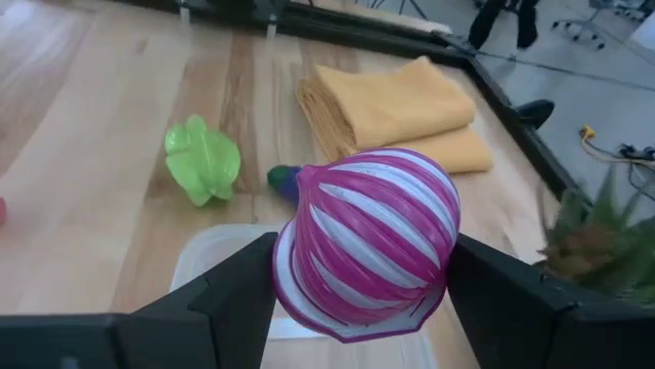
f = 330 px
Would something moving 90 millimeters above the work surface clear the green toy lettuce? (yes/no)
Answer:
yes
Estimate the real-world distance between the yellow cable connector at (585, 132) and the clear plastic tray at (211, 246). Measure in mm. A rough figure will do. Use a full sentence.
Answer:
Taking depth into account, the yellow cable connector at (585, 132) and the clear plastic tray at (211, 246) are 3175 millimeters apart.
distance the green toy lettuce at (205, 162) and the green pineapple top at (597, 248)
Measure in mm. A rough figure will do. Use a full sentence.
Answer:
The segment joining the green toy lettuce at (205, 162) and the green pineapple top at (597, 248) has a length of 233 millimeters.
